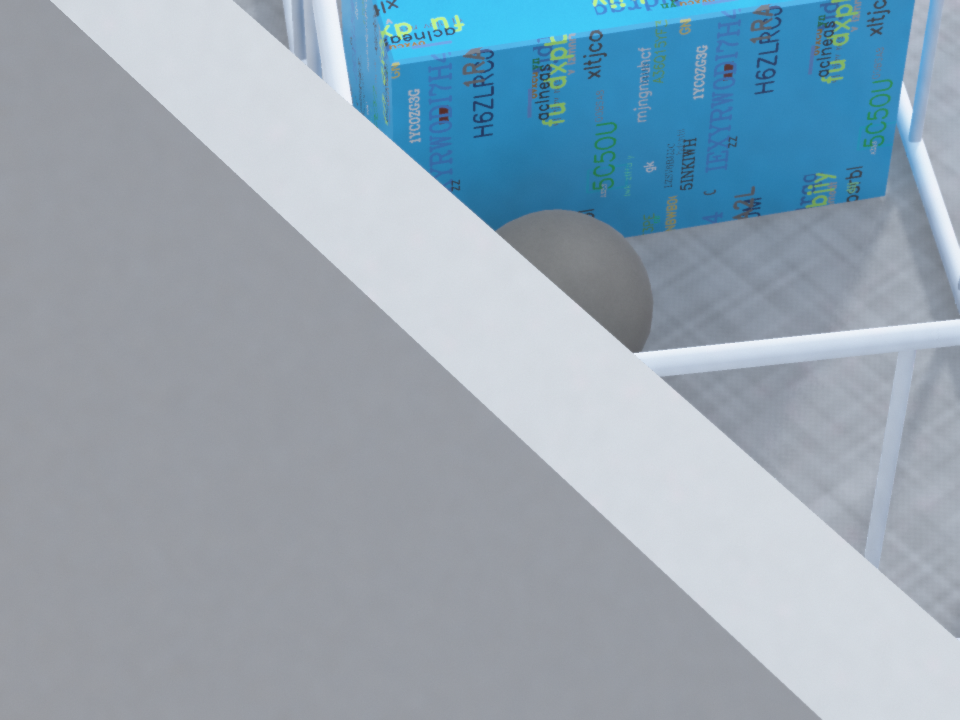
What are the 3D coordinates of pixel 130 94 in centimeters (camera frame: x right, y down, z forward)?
(-4.9, -3.7, 40.7)

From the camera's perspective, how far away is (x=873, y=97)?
671 mm

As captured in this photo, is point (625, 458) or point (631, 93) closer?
point (625, 458)

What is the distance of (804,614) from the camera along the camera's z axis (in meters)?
0.344

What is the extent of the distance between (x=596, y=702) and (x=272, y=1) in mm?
392

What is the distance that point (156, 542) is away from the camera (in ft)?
1.629

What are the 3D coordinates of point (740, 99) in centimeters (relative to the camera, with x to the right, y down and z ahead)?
(5.9, -5.9, 66.2)

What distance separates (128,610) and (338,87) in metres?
0.112

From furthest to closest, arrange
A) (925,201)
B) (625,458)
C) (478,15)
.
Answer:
(925,201), (478,15), (625,458)

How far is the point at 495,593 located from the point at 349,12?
320mm

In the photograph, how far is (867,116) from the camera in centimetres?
67.6

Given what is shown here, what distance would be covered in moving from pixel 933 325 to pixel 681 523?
0.613 ft

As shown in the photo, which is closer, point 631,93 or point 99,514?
point 99,514

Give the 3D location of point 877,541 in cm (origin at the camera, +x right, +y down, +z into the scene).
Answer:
(7.8, 3.6, 57.3)

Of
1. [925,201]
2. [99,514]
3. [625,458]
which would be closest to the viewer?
[625,458]

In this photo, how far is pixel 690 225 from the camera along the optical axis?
27.18 inches

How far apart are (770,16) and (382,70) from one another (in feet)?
0.283

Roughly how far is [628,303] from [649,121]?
0.052m

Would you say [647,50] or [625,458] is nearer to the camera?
[625,458]

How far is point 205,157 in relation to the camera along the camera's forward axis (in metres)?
0.397

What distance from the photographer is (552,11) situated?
641 millimetres

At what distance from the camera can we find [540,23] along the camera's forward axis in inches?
25.13

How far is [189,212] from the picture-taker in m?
0.411
